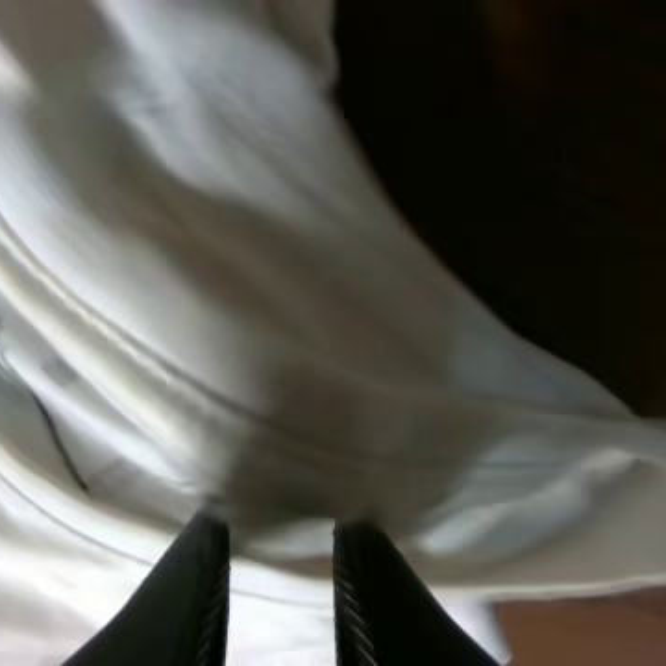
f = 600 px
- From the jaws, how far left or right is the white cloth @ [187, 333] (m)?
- Left 0.017 metres
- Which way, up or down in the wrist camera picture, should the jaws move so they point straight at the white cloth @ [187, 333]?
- Up
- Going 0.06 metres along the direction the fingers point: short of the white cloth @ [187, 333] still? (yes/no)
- No
